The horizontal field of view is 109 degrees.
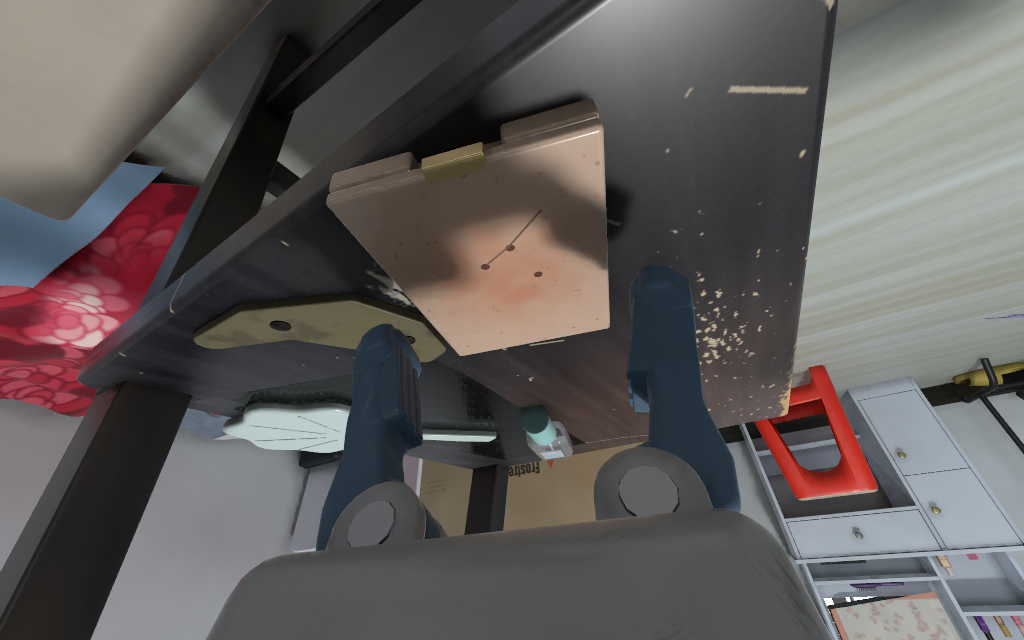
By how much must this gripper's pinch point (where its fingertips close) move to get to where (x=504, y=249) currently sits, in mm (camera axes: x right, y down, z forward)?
(-4, -23, -9)

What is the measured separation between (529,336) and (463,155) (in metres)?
0.093

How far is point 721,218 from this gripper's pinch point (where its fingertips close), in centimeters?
8.1

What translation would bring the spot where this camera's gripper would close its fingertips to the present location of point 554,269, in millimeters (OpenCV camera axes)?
(13, -18, 2)

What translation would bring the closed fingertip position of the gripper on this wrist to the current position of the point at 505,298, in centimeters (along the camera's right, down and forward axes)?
(-0.4, -0.9, 1.4)

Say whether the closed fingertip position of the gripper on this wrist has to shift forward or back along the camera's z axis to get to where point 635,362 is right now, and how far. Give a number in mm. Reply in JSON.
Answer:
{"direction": "back", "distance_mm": 39}

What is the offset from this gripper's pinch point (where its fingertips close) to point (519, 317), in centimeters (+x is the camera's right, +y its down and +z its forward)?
(0.2, -0.2, 2.7)

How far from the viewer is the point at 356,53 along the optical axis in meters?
0.329

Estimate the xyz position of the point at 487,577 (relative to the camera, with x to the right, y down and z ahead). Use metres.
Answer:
(-0.003, 0.030, 0.043)

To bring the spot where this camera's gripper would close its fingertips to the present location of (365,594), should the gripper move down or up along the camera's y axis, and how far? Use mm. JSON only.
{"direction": "down", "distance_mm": 33}

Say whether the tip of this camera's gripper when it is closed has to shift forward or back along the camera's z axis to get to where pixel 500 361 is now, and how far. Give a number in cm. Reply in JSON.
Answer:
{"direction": "forward", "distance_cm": 9.0}

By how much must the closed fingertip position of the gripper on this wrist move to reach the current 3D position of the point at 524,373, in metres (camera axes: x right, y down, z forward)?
(0.006, 0.033, 0.109)

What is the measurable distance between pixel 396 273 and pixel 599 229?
66mm

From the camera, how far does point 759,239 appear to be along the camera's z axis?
14.0cm

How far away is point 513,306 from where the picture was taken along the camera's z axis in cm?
14.2

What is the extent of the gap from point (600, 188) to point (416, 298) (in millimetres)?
73

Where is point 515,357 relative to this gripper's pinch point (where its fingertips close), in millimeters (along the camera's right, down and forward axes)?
(0, 21, 88)

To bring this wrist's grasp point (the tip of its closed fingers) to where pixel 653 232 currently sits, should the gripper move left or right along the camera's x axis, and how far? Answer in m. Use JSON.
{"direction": "right", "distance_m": 0.049}

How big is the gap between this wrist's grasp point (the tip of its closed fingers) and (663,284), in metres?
0.047

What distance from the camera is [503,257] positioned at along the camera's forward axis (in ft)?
0.386
